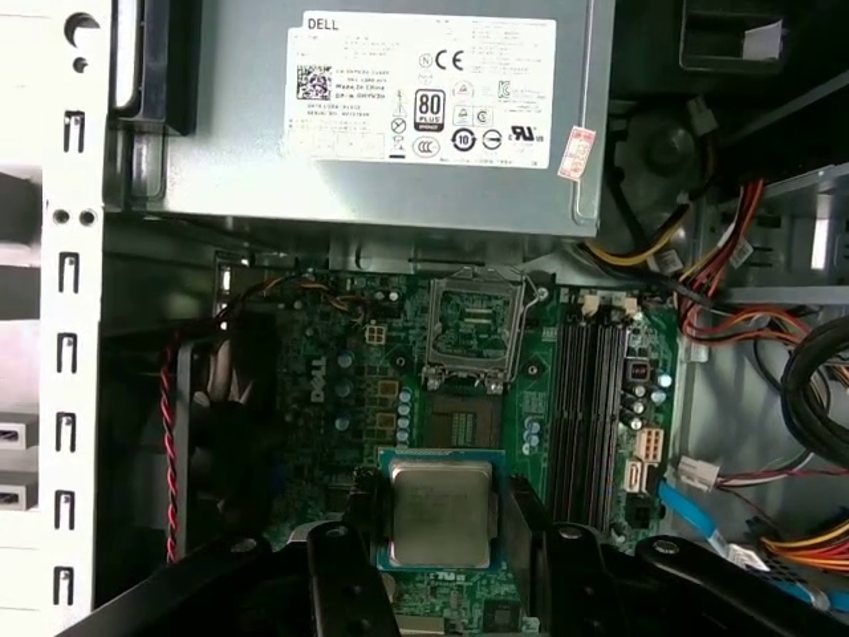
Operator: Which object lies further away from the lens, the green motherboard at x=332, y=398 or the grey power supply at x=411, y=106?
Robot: The green motherboard.
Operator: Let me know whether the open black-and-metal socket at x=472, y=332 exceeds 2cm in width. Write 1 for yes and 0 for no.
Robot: 1
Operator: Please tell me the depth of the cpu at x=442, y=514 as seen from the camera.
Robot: 15.6cm.
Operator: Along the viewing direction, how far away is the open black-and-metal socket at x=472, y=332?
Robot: 29.7cm.
